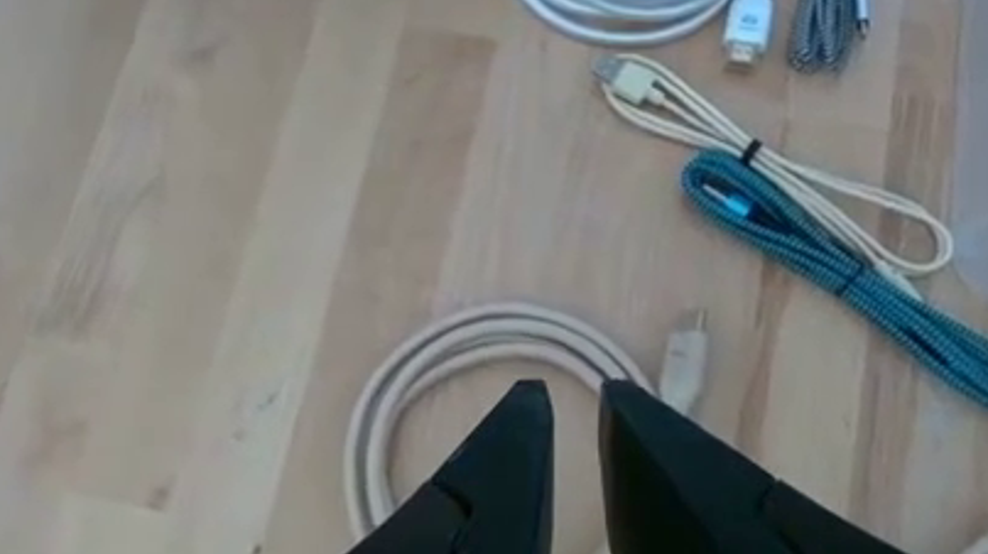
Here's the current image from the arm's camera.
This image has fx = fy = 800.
wrist camera: gripper needs up or down to point at the white connector at 746,30? Use a full sentence.
To face the white connector at 746,30 head-on, the arm should shift in its camera frame up.
How far apart sideways are the gripper tips and the white connector at 746,30, and in what direction? Use a full sentence.
In the left-right direction, the white connector at 746,30 is displaced from the claw by 10.6 centimetres right.
